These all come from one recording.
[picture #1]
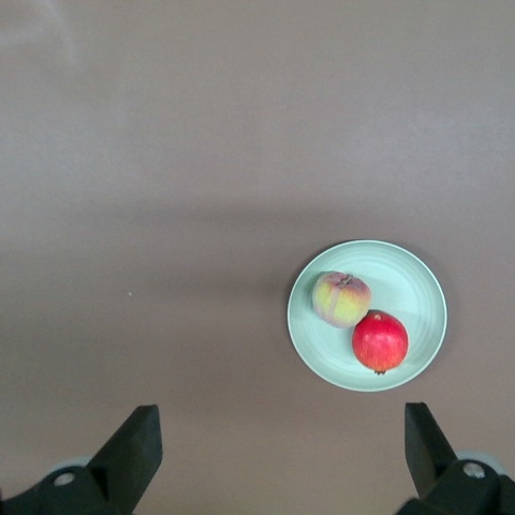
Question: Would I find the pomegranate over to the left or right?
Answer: Right

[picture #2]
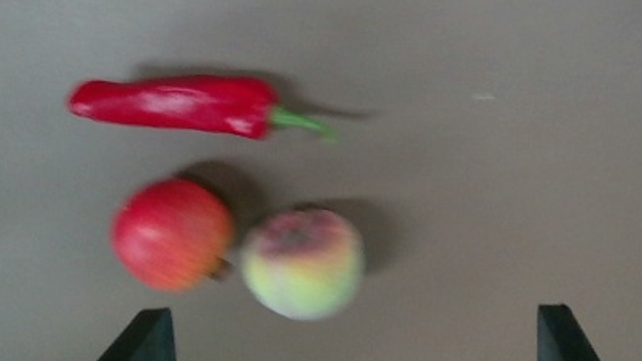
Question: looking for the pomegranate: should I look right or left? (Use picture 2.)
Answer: Left

